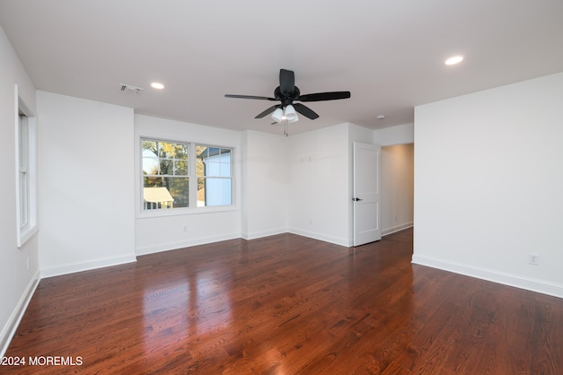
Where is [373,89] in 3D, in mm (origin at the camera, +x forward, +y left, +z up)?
(3210, -1206, 1297)

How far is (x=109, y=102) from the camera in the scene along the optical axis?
3.71 meters

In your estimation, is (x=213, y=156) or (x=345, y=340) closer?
(x=345, y=340)

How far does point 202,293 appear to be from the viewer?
113 inches

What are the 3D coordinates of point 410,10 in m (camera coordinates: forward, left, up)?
(1.77, -0.94, 1.29)

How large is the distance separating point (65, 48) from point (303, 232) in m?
5.06

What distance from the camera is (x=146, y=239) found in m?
4.43

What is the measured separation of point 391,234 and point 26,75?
22.9 ft

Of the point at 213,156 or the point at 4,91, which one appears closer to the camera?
the point at 4,91

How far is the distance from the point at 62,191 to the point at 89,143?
0.78 meters

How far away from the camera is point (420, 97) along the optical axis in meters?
3.50

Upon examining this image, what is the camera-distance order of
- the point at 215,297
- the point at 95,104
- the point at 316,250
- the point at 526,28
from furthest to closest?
the point at 316,250 > the point at 95,104 > the point at 215,297 > the point at 526,28

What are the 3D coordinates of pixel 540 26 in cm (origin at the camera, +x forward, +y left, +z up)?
(195, -206, 128)

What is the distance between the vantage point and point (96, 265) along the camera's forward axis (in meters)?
3.66

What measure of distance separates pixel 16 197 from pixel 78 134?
157 cm

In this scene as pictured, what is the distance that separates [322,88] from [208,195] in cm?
343

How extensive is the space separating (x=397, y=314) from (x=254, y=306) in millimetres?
1450

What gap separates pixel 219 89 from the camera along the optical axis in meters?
3.18

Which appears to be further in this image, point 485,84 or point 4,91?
point 485,84

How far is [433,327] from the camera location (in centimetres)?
223

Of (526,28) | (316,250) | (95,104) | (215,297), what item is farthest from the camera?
(316,250)

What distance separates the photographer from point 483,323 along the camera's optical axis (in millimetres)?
2290

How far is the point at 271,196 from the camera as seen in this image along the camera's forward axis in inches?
235
